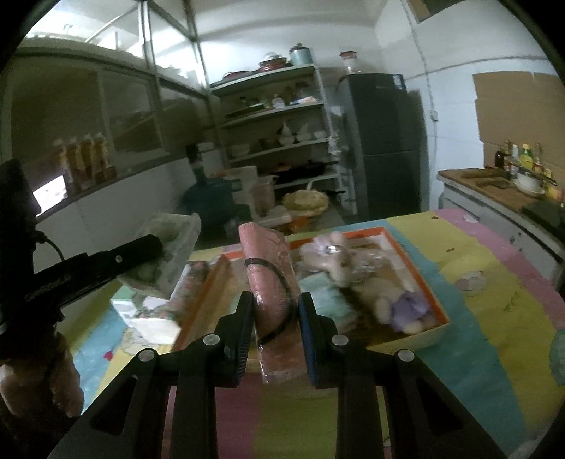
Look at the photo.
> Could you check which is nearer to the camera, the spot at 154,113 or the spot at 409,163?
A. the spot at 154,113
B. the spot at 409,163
A
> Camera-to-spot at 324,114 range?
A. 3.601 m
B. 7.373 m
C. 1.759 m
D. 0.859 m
C
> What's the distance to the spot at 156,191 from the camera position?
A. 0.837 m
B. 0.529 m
A
